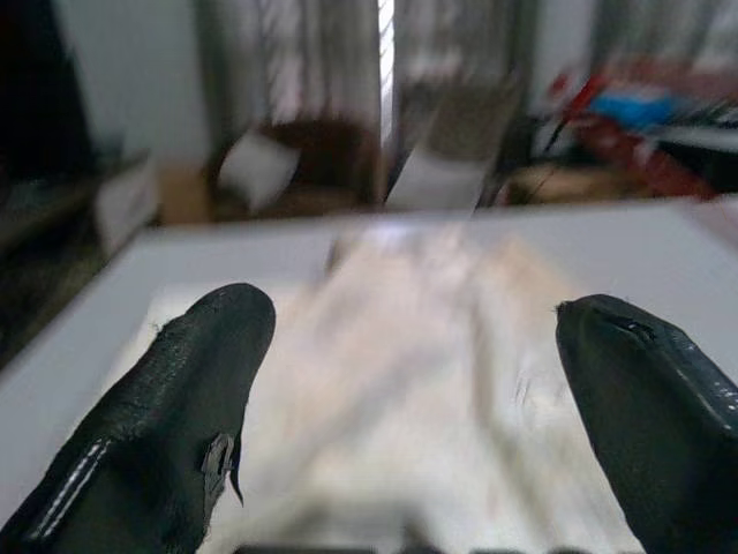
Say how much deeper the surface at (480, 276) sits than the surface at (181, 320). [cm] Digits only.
39

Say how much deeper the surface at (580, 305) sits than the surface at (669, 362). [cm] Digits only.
3

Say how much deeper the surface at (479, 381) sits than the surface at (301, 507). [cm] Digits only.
9

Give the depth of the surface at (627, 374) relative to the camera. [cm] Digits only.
8

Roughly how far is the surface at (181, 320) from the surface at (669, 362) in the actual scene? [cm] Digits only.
8

